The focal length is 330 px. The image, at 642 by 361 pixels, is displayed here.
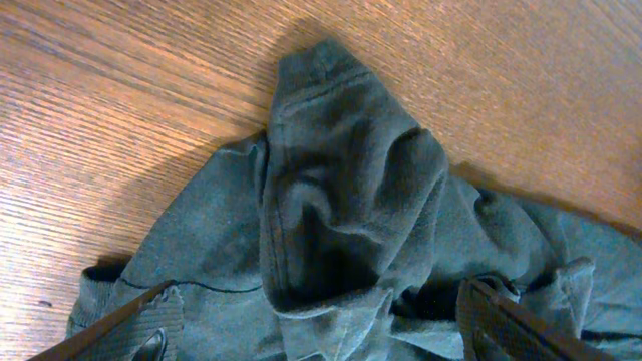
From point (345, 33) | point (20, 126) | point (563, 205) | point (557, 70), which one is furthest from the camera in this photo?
point (563, 205)

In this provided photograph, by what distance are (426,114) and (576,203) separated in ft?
0.56

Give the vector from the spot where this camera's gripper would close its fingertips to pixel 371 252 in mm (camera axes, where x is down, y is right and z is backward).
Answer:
(-3, 22, -46)

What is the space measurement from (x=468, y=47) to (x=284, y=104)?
4.91 inches

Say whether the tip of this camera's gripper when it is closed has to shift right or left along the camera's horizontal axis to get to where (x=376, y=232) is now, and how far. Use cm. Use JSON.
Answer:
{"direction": "right", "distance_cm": 2.4}

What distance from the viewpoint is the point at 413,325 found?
0.18 meters

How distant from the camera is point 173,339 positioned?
0.09m

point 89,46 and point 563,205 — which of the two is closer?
point 89,46

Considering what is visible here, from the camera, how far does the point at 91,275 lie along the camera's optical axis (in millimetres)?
146

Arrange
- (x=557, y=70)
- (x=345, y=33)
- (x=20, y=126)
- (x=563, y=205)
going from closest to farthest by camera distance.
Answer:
(x=20, y=126) → (x=345, y=33) → (x=557, y=70) → (x=563, y=205)

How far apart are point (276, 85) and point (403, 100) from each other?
76 millimetres

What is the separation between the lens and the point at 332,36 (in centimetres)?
16.4

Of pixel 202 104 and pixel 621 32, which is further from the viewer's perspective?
pixel 621 32

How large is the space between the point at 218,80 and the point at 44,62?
6.5 cm

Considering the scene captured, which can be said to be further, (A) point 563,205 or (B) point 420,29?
(A) point 563,205

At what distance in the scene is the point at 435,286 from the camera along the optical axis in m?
0.20

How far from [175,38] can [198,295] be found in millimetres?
117

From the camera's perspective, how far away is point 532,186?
24.0cm

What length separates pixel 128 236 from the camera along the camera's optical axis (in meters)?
0.15

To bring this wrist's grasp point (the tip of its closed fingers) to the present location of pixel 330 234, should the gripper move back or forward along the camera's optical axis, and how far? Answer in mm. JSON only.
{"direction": "forward", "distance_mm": 50}

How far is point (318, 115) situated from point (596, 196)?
26.5cm

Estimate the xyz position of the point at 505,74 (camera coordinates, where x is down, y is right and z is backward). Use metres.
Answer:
(-0.069, 0.118, -0.210)

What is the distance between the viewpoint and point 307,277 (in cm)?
14.4

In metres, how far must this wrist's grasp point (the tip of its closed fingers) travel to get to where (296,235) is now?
0.05

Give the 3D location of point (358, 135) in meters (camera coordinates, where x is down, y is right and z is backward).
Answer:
(-0.020, 0.016, -0.147)

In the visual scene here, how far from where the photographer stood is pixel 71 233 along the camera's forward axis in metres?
0.14

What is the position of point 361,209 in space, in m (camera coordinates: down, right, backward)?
(0.012, 0.017, -0.140)
